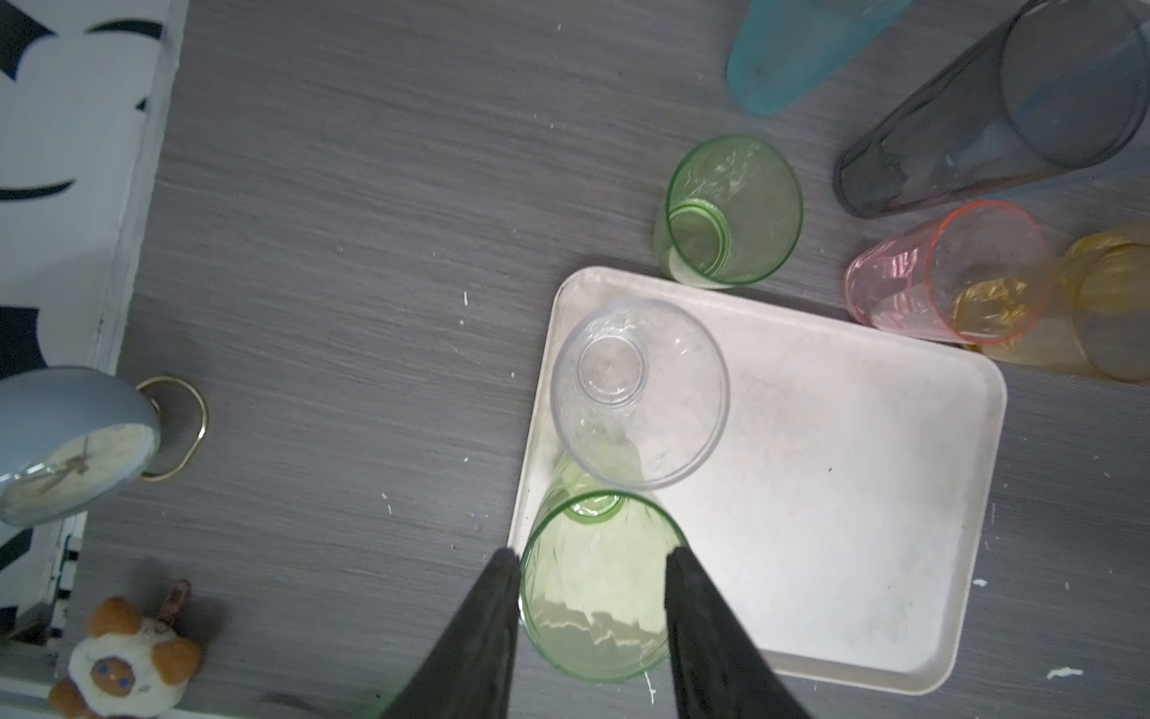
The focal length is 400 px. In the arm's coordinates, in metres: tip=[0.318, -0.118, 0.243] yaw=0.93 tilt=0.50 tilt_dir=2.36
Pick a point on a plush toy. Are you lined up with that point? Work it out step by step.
Plush toy: at (133, 665)
Going straight down, the gripper lands at: (563, 421)
Offset right in the picture: about -0.293 m
Offset up in the picture: about -0.147 m
Picture right, in the arm's axes = (cos(yaw), sin(yaw)) = (cos(0.93), sin(0.93)) = (0.598, 0.802)
Picture up, in the arm's axes = (-sin(yaw), cos(yaw)) = (-0.802, 0.598)
Move = offset right * picture right + offset up * picture up = -0.293 * (0.598, 0.802) + (-0.147) * (-0.802, 0.598) = (-0.057, -0.323) m
Target = tip + move = (0.318, -0.118) + (-0.057, -0.323) = (0.261, -0.441) m
Length of the move = sqrt((-0.057)^2 + (-0.323)^2) = 0.328 m
Lined up (within 0.02 m)? 0.328 >= 0.02, so no
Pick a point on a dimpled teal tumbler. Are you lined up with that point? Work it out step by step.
Dimpled teal tumbler: at (800, 38)
Going straight down, the gripper lands at: (563, 421)
Offset right in the picture: about 0.138 m
Offset up in the picture: about 0.225 m
Picture right, in the arm's axes = (cos(yaw), sin(yaw)) = (cos(0.93), sin(0.93)) = (0.598, 0.802)
Picture up, in the arm's axes = (-sin(yaw), cos(yaw)) = (-0.802, 0.598)
Move = offset right * picture right + offset up * picture up = 0.138 * (0.598, 0.802) + 0.225 * (-0.802, 0.598) = (-0.098, 0.245) m
Target = tip + move = (0.318, -0.118) + (-0.098, 0.245) = (0.220, 0.127) m
Length of the move = sqrt((-0.098)^2 + 0.245^2) = 0.264 m
Lined up (within 0.02 m)? 0.264 >= 0.02, so no
